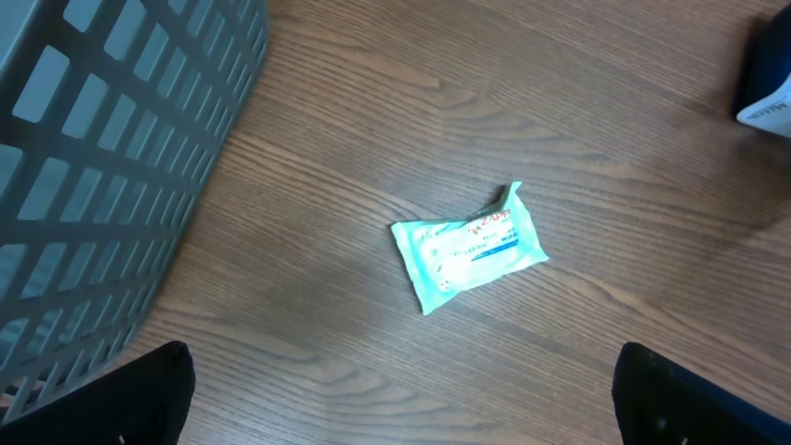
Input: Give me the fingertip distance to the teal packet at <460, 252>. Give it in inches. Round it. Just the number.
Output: 10
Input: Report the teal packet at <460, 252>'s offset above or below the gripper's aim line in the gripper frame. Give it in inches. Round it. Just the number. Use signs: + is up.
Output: -4
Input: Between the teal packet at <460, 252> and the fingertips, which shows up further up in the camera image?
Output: the teal packet at <460, 252>
